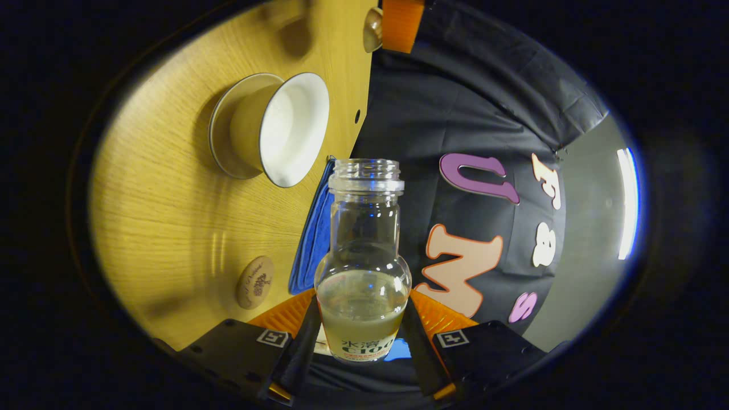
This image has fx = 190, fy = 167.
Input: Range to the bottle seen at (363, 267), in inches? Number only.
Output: 3.6
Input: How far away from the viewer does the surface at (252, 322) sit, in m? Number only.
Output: 0.069
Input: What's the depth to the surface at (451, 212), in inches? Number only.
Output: 23.5
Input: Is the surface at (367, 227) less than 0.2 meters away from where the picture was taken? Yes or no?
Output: yes
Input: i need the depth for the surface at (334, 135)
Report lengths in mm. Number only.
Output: 439
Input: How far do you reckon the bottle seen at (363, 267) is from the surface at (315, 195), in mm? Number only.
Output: 344
